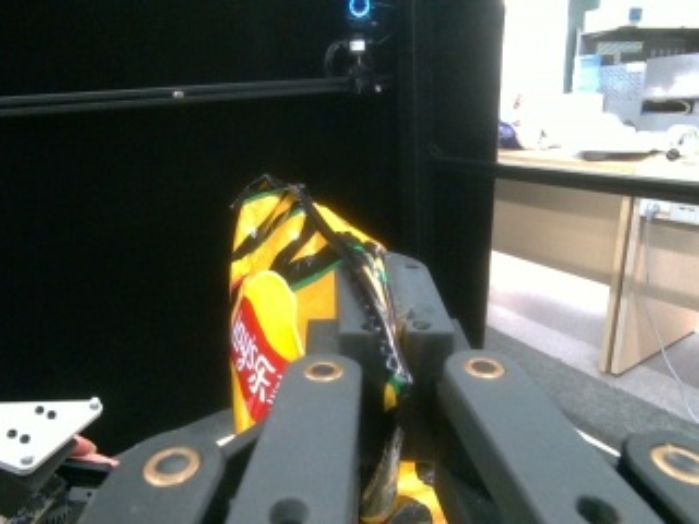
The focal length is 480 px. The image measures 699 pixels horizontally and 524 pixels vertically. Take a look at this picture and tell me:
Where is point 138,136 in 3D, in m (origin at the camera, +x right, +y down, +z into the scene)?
(-0.491, -0.293, 1.087)

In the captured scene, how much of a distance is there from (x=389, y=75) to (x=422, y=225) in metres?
0.455

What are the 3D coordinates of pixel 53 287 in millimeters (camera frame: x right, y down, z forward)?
(-683, 58, 1068)

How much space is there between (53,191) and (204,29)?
510mm

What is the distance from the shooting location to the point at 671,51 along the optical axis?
3885 mm

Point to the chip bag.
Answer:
(280,313)

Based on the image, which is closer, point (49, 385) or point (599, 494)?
point (599, 494)

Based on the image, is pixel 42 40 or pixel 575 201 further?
pixel 575 201

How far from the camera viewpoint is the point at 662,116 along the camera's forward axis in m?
3.656

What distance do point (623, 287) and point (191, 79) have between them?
1.441 meters

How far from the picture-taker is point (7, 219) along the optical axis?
0.993m

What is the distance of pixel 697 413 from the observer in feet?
4.851

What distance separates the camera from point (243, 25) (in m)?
1.154

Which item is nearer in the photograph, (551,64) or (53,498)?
(53,498)

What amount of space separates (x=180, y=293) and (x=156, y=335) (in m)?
0.125

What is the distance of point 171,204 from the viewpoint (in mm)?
1163

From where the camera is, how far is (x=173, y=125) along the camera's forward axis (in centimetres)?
112.1

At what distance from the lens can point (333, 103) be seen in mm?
1319
